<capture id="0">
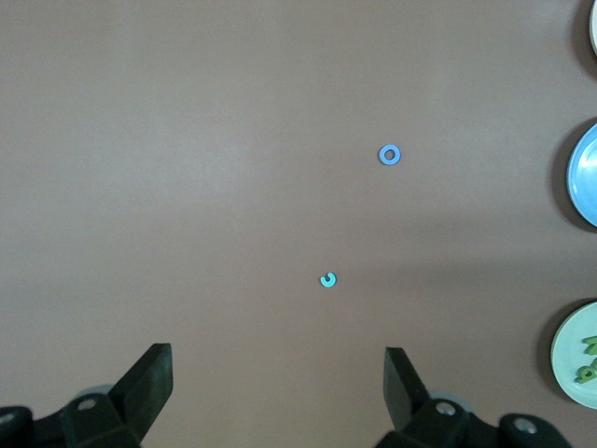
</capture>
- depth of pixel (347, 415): 65.4 centimeters
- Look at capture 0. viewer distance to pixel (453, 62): 58.7 centimeters
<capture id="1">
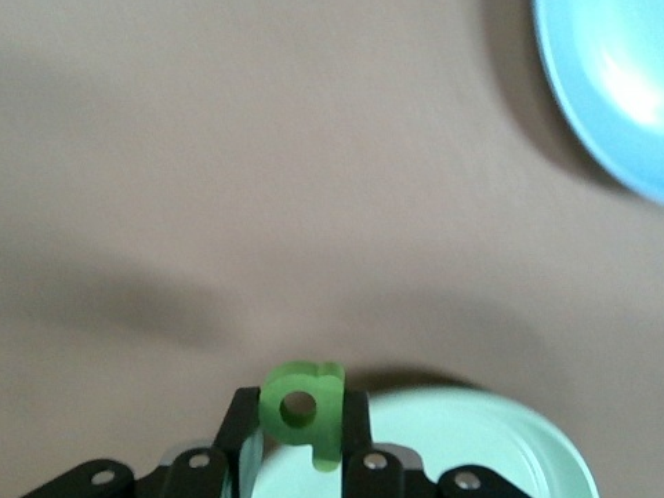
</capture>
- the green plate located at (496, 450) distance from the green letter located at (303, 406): 14.9 centimeters
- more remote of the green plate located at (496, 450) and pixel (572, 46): The green plate located at (496, 450)
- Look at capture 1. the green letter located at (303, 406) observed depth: 15.9 centimeters
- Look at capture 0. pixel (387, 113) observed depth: 59.8 centimeters
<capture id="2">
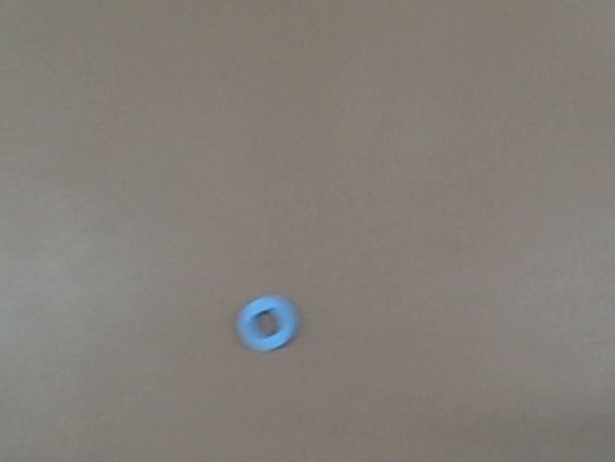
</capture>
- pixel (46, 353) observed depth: 47.9 centimeters
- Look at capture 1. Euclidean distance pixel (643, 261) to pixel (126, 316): 24.5 centimeters
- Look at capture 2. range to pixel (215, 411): 47.5 centimeters
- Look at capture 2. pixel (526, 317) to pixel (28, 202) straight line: 32.4 centimeters
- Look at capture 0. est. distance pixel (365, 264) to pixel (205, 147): 33.8 centimeters
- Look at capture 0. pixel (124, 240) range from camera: 62.9 centimeters
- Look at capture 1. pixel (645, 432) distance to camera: 28.8 centimeters
